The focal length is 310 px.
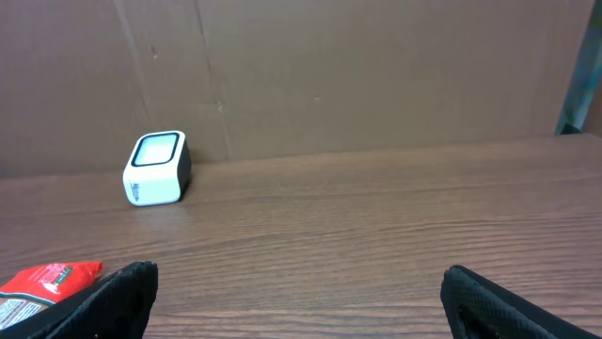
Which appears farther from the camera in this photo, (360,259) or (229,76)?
(229,76)

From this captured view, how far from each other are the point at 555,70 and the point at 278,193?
1.849 feet

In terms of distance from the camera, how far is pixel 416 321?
27.4 centimetres

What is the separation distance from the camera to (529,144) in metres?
0.588

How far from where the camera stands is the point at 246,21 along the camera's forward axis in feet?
1.757

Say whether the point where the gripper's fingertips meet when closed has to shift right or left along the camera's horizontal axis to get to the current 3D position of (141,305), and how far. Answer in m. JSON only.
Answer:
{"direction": "left", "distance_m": 0.046}

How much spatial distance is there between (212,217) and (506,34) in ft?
1.961

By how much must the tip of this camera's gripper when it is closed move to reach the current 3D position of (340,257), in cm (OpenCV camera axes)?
(4.9, 7.0, 26.4)

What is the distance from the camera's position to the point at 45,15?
53.5 cm

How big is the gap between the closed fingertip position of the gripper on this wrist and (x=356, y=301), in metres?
0.234

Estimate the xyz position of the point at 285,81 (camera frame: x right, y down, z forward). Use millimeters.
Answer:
(-24, -165, 582)

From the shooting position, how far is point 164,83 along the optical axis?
1.923ft

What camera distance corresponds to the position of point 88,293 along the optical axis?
2.78 inches

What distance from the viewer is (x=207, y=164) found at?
2.131 feet

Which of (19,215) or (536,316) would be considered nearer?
(536,316)

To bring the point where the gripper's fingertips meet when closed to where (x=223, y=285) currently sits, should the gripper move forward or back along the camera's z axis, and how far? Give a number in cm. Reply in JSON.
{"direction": "forward", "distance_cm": 24.1}

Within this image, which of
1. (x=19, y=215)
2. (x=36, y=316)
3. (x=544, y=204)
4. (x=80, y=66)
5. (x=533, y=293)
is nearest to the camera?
(x=36, y=316)

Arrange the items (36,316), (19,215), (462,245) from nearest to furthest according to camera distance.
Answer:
(36,316) → (462,245) → (19,215)

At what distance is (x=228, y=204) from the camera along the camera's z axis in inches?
19.36

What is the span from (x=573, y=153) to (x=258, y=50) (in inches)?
23.58

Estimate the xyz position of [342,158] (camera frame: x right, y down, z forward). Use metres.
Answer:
(0.089, -0.019, 0.610)

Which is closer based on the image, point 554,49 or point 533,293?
point 533,293

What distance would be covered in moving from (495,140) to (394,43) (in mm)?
294

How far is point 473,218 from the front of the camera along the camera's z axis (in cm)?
40.1

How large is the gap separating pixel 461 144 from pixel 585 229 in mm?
282

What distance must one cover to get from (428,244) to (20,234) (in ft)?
1.967

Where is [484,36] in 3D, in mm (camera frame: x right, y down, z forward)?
(334, -236, 541)
